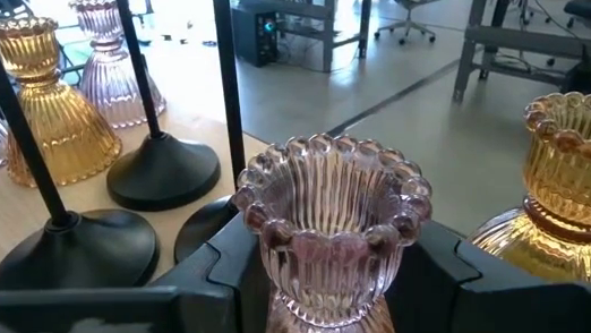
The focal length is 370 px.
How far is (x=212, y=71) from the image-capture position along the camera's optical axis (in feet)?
11.183

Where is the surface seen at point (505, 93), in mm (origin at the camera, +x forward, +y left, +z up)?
(2828, -1637, 570)

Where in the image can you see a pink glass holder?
[332, 232]

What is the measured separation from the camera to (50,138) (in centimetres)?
22.0

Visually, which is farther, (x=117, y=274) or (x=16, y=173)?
(x=16, y=173)

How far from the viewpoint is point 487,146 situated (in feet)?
7.198

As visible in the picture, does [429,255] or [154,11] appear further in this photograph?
[154,11]

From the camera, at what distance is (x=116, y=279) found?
15.3cm

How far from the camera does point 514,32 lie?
2.297 meters

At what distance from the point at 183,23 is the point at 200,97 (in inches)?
66.90

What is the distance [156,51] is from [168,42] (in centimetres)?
18.9

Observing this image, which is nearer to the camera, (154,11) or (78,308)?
(78,308)

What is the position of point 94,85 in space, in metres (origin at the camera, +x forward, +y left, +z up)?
(0.284, 0.157, 0.063)

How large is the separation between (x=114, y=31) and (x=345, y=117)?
2349mm

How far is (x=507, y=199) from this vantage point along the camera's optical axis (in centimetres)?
177.9

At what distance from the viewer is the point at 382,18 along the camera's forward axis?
4092 millimetres

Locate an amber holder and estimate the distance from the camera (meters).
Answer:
(583, 199), 0.092 meters

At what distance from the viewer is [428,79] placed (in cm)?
312.9

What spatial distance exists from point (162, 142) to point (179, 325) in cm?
19.4
